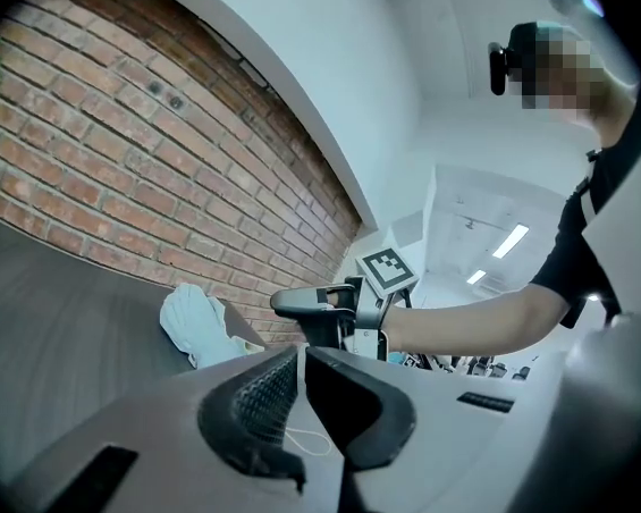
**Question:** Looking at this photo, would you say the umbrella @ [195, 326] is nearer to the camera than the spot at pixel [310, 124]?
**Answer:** Yep

